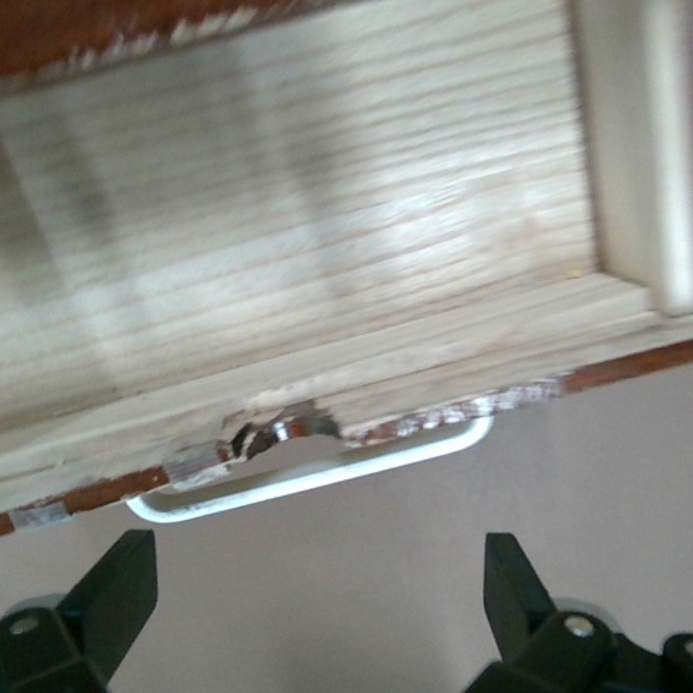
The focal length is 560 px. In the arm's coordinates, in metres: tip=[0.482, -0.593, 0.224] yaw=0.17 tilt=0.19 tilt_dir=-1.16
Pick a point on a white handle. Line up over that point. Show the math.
White handle: pixel (322, 469)
Spot straight below the gripper: (322, 426)
Offset right in the image ≈ -0.001 m
Offset up in the image ≈ -0.012 m
Image right, in the arm's axes = (cos(yaw), sin(yaw)) = (cos(0.17), sin(0.17)) = (0.986, 0.169)
Image up, in the arm's axes = (-sin(yaw), cos(yaw)) = (-0.169, 0.986)
Move = offset right · image right + offset up · image up = -0.001 · (0.986, 0.169) + (-0.012) · (-0.169, 0.986) = (0.001, -0.012) m
Target = tip + move = (0.482, -0.593) + (0.001, -0.012) = (0.483, -0.605) m
Distance to move = √(0.001² + (-0.012)²) = 0.012 m
Lined up to begin with (within 0.02 m)? 0.012 < 0.02, so yes
